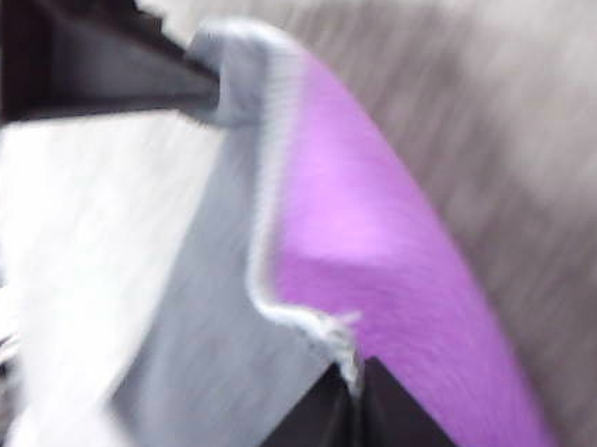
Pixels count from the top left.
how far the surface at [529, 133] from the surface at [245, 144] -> 14.2 cm
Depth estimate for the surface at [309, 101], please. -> 17.8 cm
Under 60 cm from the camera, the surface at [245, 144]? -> yes
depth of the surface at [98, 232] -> 42.5 cm
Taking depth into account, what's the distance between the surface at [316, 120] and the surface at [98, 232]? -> 28.6 cm
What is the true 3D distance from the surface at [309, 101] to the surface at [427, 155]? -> 3.7 cm
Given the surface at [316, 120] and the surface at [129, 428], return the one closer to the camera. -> the surface at [316, 120]
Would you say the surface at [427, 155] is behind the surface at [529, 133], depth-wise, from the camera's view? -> yes
